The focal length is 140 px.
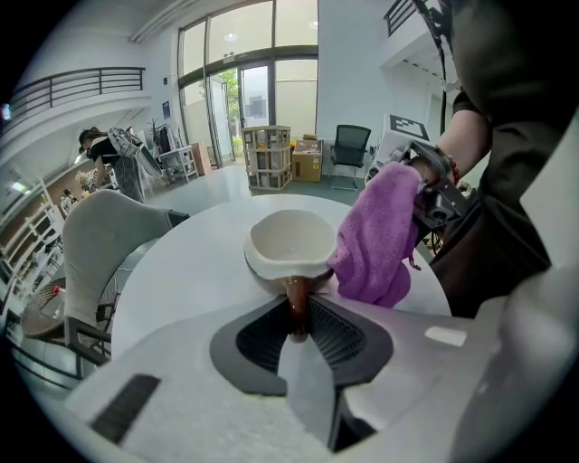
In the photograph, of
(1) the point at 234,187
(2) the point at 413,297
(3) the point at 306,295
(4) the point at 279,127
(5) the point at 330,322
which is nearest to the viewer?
(5) the point at 330,322

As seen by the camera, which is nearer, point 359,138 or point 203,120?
point 359,138

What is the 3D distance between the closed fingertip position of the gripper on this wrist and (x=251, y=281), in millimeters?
81

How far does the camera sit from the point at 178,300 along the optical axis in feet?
0.42

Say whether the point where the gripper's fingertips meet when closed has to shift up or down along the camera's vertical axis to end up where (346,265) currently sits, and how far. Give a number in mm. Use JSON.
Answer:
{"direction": "up", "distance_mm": 24}

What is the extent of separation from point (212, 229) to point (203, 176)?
3.34m

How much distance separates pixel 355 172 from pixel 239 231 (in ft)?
8.84

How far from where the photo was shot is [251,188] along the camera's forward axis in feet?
6.86

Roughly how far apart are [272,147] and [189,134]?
302.1 centimetres

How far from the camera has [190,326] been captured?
4.26 inches

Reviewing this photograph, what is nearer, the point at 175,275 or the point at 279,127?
the point at 175,275

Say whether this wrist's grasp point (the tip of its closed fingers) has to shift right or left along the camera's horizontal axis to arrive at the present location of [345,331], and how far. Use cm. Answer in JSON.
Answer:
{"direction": "right", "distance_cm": 2.0}

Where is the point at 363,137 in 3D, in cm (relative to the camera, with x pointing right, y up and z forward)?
(107.1, 147.0, 174.9)

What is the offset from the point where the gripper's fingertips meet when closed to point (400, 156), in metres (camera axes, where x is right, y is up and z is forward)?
(0.113, 0.138, 0.011)

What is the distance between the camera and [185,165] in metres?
2.34

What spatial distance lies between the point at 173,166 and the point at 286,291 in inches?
152.76

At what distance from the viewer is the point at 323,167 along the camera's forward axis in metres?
2.50

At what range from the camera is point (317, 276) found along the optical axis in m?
0.11

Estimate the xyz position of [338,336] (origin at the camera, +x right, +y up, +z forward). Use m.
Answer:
(0.026, -0.063, 0.066)

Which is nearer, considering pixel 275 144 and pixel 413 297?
pixel 413 297

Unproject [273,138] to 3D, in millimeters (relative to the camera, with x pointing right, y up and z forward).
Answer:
(-277, 1226, 1599)

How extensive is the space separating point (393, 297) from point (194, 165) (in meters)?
3.82

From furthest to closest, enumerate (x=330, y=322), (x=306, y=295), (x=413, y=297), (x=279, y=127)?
(x=279, y=127) > (x=413, y=297) > (x=306, y=295) > (x=330, y=322)

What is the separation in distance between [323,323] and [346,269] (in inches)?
1.90

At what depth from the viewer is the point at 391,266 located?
0.09 meters

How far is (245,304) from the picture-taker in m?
0.14

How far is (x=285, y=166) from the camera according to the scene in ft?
6.53
